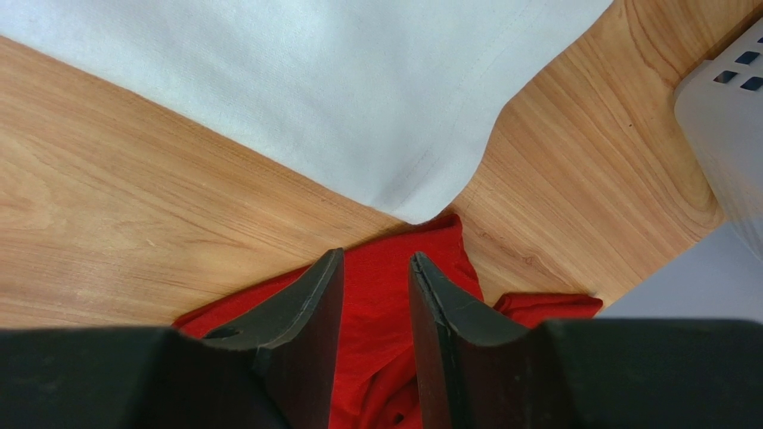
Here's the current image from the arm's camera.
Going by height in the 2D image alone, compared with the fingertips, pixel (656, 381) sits lower.
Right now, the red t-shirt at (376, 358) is 11 centimeters from the gripper tips.
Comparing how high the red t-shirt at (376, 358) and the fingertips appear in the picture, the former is lower.
